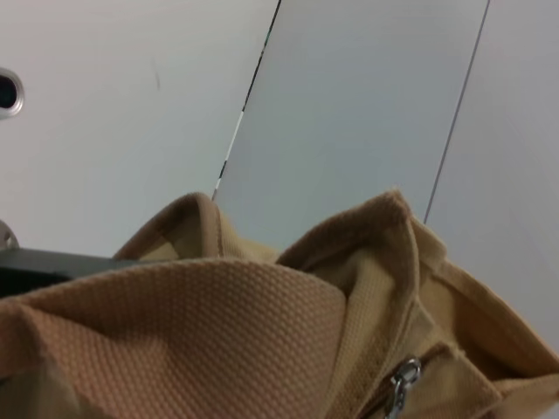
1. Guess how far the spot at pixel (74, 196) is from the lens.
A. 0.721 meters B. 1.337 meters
A
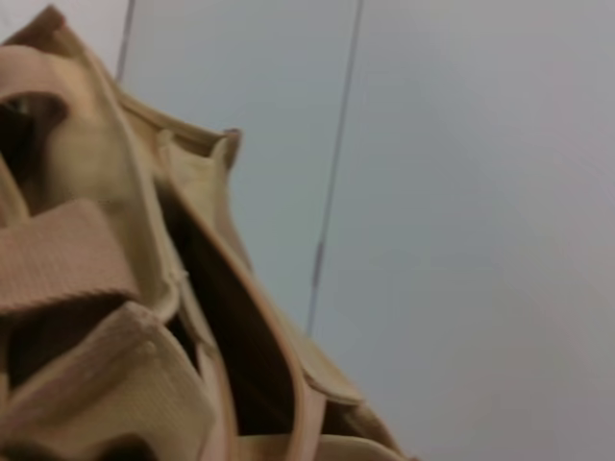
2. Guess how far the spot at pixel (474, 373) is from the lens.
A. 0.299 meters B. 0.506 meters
B
